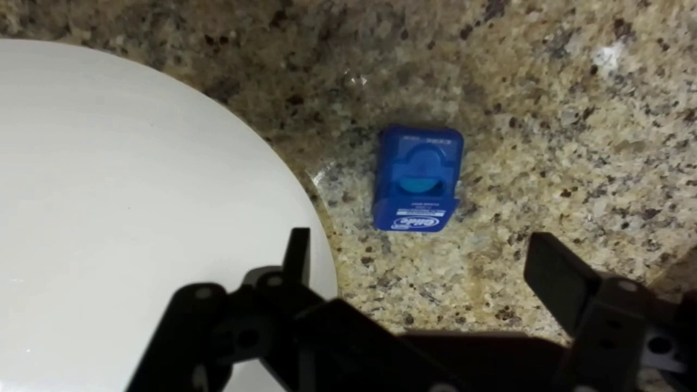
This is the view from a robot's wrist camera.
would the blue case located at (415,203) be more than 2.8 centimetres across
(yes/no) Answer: yes
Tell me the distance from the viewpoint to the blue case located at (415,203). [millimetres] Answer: 203
